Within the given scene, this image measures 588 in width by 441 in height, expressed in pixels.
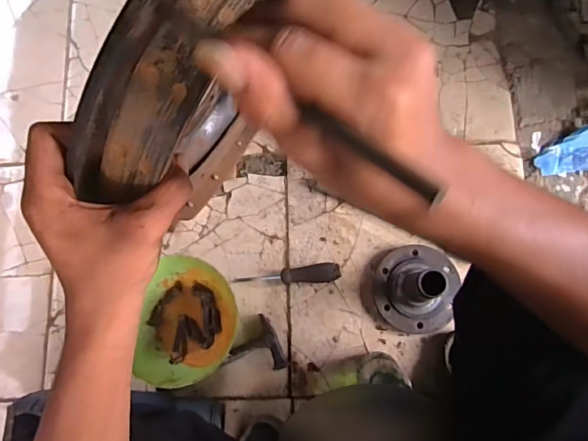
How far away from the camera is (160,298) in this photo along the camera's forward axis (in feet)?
2.466

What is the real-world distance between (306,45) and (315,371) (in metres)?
0.622

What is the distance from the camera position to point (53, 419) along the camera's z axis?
28.3cm

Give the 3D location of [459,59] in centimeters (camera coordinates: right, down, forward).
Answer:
(29.2, -28.4, 81.3)

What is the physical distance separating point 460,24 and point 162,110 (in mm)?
737

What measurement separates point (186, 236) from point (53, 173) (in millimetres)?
512

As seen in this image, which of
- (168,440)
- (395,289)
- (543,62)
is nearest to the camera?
(168,440)

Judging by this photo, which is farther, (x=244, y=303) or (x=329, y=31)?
(x=244, y=303)

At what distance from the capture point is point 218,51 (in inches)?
6.32

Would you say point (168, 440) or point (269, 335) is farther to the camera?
point (269, 335)

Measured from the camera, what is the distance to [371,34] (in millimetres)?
180

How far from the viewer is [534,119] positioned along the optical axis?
2.527 ft

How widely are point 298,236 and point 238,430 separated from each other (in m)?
0.310

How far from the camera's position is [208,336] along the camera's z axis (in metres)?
0.734

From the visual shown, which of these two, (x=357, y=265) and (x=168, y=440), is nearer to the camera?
(x=168, y=440)

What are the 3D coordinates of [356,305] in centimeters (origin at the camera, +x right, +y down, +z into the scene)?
(9.8, 13.4, 73.0)

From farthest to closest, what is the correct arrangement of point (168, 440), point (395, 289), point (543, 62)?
point (543, 62) > point (395, 289) > point (168, 440)

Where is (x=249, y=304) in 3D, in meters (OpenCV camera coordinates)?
(-0.072, 0.135, 0.748)

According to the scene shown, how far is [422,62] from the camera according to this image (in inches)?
7.07

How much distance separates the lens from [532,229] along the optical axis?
9.60 inches

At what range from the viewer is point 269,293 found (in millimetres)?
751

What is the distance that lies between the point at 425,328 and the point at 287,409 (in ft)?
0.801

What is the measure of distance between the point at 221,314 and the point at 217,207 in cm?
17.8
